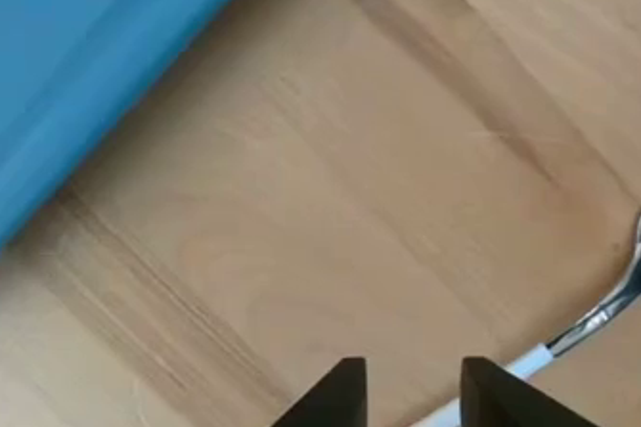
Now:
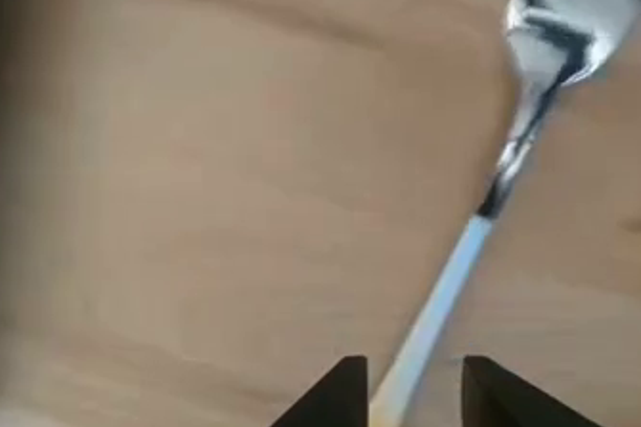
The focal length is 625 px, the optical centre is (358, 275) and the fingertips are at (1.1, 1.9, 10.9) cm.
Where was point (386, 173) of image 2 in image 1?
[490, 276]
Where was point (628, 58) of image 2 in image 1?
out of view
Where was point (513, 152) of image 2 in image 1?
[594, 313]
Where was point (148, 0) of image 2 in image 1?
[380, 36]
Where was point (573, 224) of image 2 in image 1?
[608, 390]
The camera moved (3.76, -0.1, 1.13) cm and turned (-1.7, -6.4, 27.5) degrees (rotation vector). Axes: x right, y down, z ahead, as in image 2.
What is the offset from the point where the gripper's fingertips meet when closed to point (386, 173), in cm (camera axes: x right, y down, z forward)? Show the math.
Same point in image 1: (490, 276)
Lens distortion: small
Corrected for the turn = (490, 276) rotated by (1.7, 6.4, -27.5) degrees = (543, 178)
Shift in x = 543 - 386 = 157 px
Pixels from centre = 543 - 358 = 185 px
Depth = (focal length · move right - pixels from centre · move ahead) / shift = (625 · 3.76 - 185 · 1.13) / 157 = (2350 - 209.05) / 157 = 2140.95 / 157 = 13.6 cm
Right of the camera = (x - centre x) · depth / focal length = (386 - 358) · 13.6 / 625 = 0.6 cm
Down from the camera = (y - centre y) · depth / focal length = (173 - 275) · 13.6 / 625 = -2.2 cm
Offset = (right, down, depth) - fingertips = (0.6, -2.2, 13.6) - (1.1, 1.9, 10.9) = (-0.5, -4.1, 2.7) cm
Between the fingers? no
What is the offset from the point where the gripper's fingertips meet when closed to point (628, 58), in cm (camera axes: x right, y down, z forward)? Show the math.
Same point in image 1: out of view, so can't triangulate
Depth ≈ 13.0 cm
Right of the camera = (x - centre x) · depth / focal length = (628 - 358) · 13.0 / 625 = 5.6 cm
Down from the camera = (y - centre y) · depth / focal length = (58 - 275) · 13.0 / 625 = -4.5 cm
Offset = (right, down, depth) - fingertips = (5.6, -4.5, 13.0) - (1.1, 1.9, 10.9) = (4.5, -6.4, 2.1) cm
Between the fingers? no
